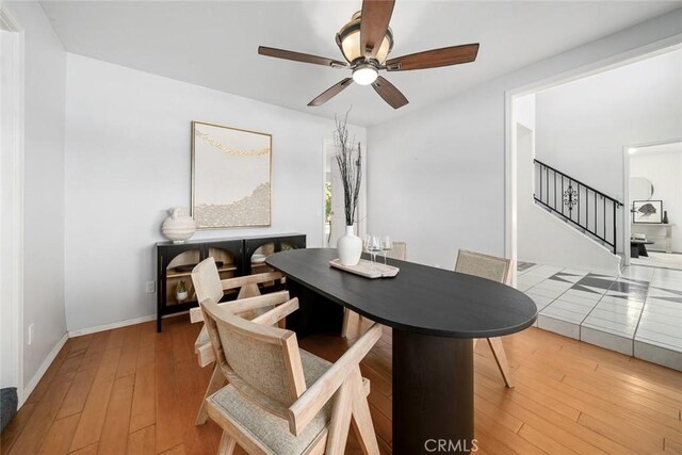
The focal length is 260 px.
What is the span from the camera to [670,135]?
4.02 metres

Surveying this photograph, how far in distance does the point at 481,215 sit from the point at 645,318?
159 centimetres

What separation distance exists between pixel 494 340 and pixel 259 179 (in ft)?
9.59

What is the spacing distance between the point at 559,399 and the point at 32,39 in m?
3.94

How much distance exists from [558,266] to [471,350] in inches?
183

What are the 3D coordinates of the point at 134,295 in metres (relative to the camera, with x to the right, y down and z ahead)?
(-2.07, 0.68, 2.62)

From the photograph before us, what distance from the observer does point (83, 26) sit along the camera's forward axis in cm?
198

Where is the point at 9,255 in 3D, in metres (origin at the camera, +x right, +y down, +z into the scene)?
(-1.84, 0.15, 1.44)

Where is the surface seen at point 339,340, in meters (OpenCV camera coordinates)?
(-0.01, 0.98, 2.25)

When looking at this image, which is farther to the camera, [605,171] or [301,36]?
[605,171]

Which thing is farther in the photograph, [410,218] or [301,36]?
[410,218]

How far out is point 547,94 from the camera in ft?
17.5

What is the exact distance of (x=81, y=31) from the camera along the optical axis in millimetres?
2037

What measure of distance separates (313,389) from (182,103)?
323 cm

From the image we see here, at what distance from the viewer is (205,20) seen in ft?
6.33

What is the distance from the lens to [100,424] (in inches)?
53.9

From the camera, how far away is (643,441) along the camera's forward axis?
4.09 ft

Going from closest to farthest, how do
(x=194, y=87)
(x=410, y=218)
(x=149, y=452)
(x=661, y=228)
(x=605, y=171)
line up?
(x=149, y=452) < (x=194, y=87) < (x=410, y=218) < (x=605, y=171) < (x=661, y=228)

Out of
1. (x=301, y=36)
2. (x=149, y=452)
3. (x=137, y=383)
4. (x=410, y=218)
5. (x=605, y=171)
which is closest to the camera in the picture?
(x=149, y=452)

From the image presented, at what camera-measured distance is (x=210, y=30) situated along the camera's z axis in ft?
6.68

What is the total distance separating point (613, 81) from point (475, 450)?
255 inches

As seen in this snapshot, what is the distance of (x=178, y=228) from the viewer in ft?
8.54

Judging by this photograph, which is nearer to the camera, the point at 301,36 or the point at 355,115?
the point at 301,36
